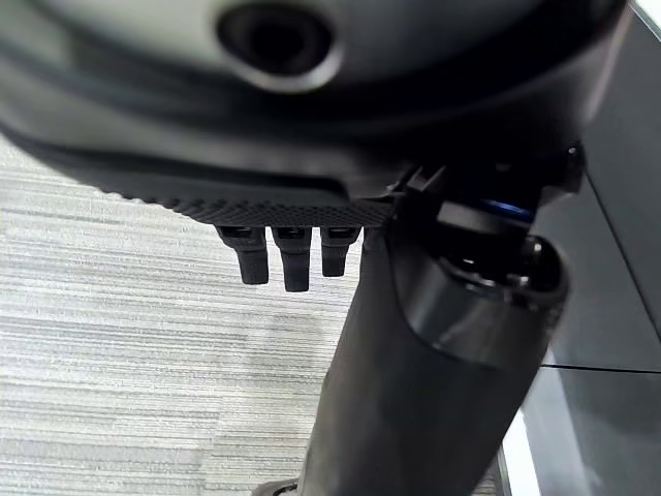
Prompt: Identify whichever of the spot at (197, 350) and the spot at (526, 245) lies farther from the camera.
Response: The spot at (197, 350).

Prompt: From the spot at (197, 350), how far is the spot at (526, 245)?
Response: 61.4 centimeters.

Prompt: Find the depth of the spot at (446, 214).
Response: 6.7 centimeters.

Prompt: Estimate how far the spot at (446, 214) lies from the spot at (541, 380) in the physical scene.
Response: 50.5 centimeters.

